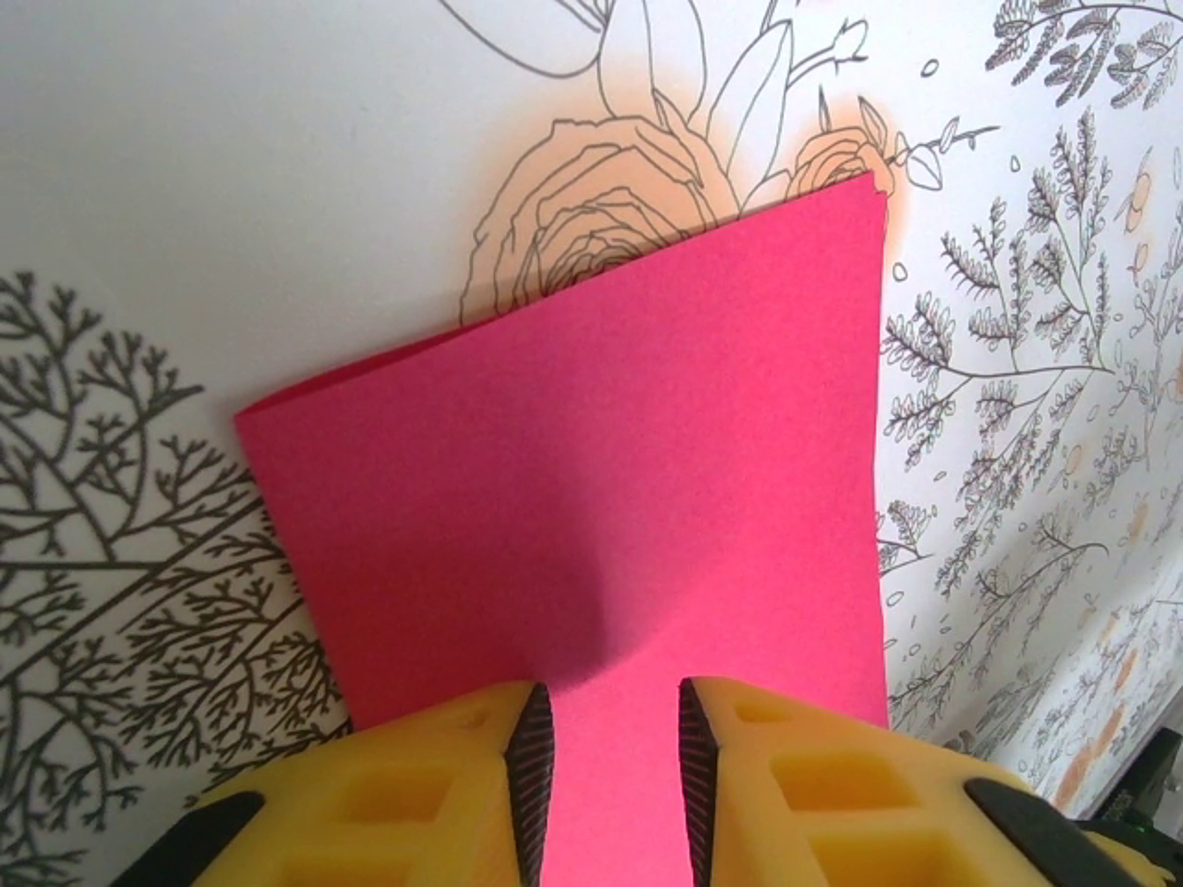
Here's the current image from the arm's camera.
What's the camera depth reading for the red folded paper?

I'd say 4 in.

